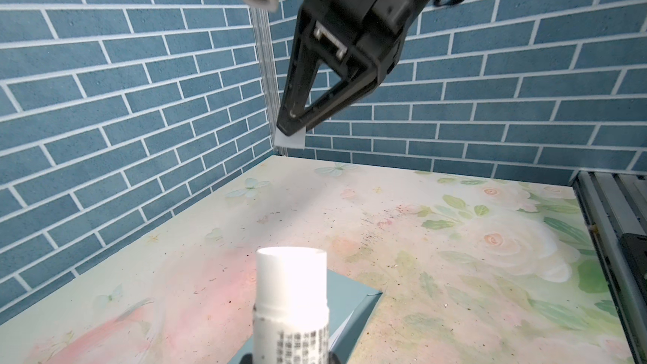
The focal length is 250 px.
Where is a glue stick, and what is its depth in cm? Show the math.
Pixel: (290, 343)
Endpoints: (252, 334), (329, 334)
Span in pixels = 329 − 252 = 77 px
Physical span ≈ 2.4 cm
Distance from the camera = focal length × physical span ÷ span in pixels = 250 × 2.4 ÷ 77 = 7.8 cm
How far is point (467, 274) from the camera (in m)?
0.34
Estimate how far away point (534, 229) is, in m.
0.39
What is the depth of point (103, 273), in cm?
46.3
